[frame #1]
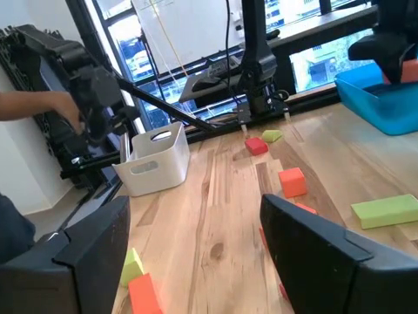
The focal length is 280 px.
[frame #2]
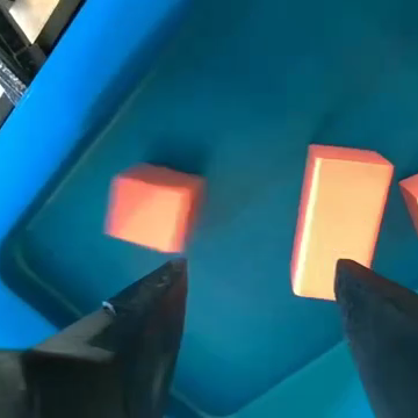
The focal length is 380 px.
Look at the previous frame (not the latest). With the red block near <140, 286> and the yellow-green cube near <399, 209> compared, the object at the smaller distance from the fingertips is the red block.
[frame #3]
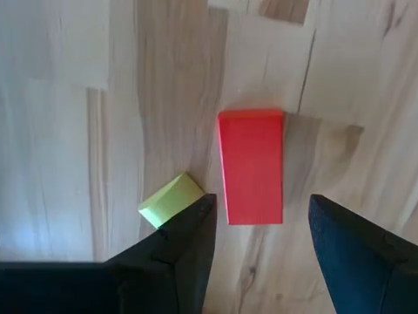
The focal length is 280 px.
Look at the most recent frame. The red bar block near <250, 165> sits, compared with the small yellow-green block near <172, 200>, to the right in the photo.
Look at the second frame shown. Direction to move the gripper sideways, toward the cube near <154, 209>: left.
